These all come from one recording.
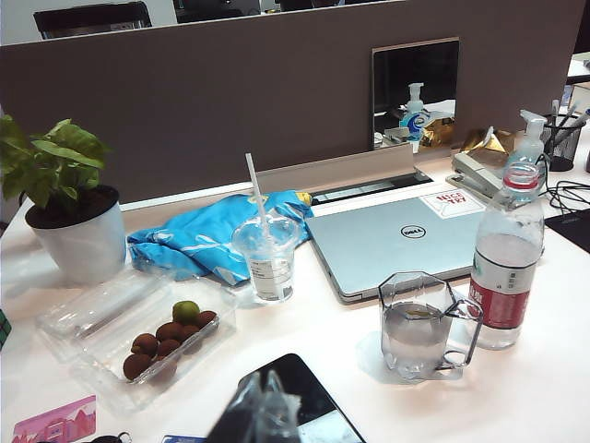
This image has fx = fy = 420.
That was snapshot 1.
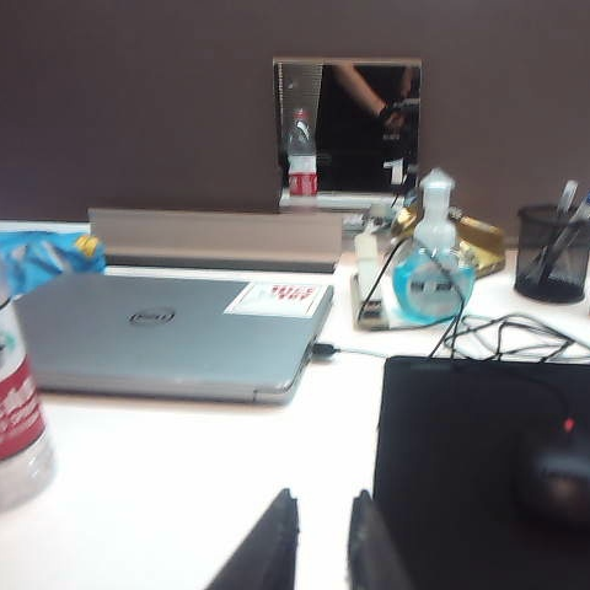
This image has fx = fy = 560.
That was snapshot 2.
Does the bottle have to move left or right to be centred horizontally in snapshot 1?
left
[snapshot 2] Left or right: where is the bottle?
left
